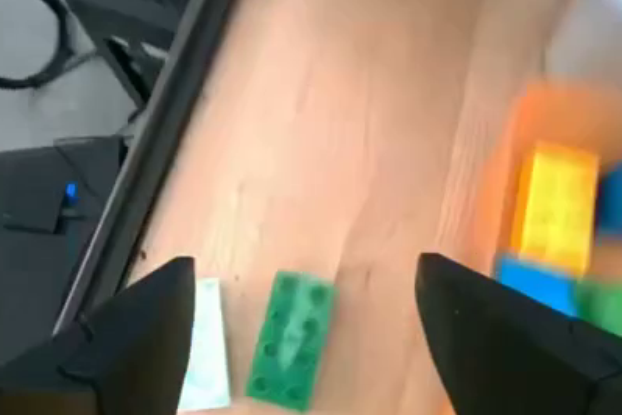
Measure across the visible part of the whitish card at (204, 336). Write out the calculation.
Physical size: about 6.6 cm
Edge pixels: (204, 278), (204, 409)
Size in pixels = 409 - 278 = 131 px
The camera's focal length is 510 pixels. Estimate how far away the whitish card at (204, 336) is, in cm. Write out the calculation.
Depth = focal length * physical size / size in pixels = 510 * 6.6 / 131 = 25.7 cm
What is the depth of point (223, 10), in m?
0.336
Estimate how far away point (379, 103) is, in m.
0.308
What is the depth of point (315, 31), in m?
0.331
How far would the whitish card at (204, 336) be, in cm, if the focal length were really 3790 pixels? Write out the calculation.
Depth = focal length * physical size / size in pixels = 3790 * 6.6 / 131 = 190.9 cm
